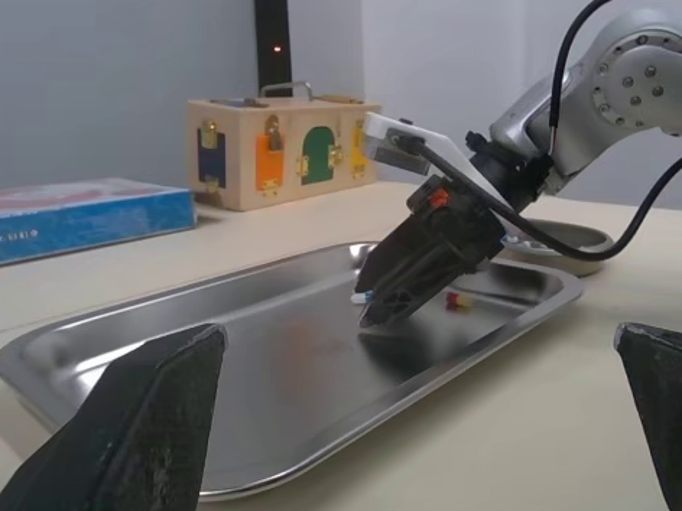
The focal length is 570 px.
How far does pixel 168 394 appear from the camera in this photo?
7.5cm

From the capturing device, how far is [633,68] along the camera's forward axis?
0.304m

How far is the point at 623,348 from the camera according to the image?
0.099 metres

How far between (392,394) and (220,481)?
8.1 cm

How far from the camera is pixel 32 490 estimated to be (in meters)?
0.058

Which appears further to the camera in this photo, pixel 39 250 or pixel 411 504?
pixel 39 250

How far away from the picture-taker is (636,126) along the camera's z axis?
32.2 centimetres

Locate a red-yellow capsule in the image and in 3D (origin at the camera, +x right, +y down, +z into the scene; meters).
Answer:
[455,300], at (0.080, 0.031, 0.387)

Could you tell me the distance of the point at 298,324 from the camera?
0.371m

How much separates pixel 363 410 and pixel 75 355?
0.593ft

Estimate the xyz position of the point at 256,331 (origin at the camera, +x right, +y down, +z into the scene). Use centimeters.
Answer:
(-5.2, 4.8, 36.3)

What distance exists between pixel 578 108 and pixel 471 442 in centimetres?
20.9

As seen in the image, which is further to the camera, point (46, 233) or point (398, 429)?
point (46, 233)

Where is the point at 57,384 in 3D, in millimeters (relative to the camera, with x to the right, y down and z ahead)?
(-144, 66, 295)

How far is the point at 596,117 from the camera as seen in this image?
32.8cm

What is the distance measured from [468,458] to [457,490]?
2.0cm

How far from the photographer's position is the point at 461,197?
0.316 metres

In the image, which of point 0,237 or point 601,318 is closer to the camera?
point 601,318
